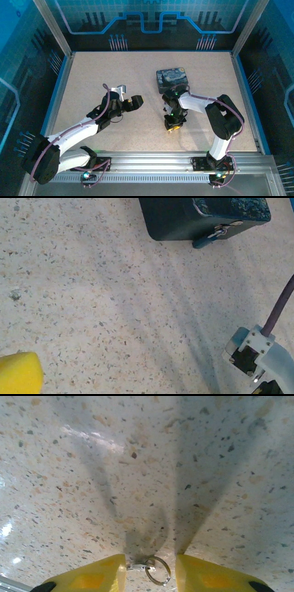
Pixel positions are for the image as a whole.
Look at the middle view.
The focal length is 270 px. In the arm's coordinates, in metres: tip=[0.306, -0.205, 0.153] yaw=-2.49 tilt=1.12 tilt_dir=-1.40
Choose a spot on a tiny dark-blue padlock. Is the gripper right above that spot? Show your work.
Tiny dark-blue padlock: at (211, 237)
Where the gripper would land: (35, 381)
Error right in the image ~ 0.167 m
Error up in the image ~ 0.177 m
Image right, in the arm's axes = (cos(yaw), sin(yaw)) = (cos(-2.49), sin(-2.49)) = (-0.795, -0.606)
Image up, in the arm's axes = (-sin(yaw), cos(yaw)) = (0.606, -0.795)
Move = error right * image right + error up * image up = 0.167 * (-0.795, -0.606) + 0.177 * (0.606, -0.795) = (-0.026, -0.242) m
New position = tip + move = (0.306, -0.205) + (-0.026, -0.242) = (0.280, -0.447) m
Distance to move = sqrt((-0.026)**2 + (-0.242)**2) = 0.243 m
Lined up (within 0.02 m)? 0.243 >= 0.02, so no
